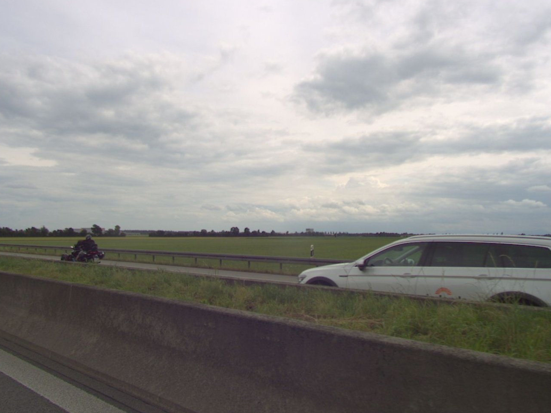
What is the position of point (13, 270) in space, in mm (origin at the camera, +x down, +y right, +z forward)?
(1173, -4986, 7794)

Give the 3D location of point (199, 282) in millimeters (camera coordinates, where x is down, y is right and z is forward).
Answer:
(2549, -2666, 14753)

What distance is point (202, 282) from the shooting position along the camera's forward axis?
14819 mm

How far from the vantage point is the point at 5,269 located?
7810 mm

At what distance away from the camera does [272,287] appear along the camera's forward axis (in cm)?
1359

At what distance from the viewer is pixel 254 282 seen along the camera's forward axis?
15176mm

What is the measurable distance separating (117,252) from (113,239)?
0.68m

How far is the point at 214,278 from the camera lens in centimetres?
1668

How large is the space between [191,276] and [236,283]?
3.46 m

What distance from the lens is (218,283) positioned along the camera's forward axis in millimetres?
14449

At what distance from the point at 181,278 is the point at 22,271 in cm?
862

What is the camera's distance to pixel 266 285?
46.2 feet

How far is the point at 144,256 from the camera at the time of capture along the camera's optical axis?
2593 centimetres

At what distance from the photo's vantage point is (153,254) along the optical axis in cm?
2551

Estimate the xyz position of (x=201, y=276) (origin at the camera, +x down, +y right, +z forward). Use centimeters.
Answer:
(278, -309, 1740)
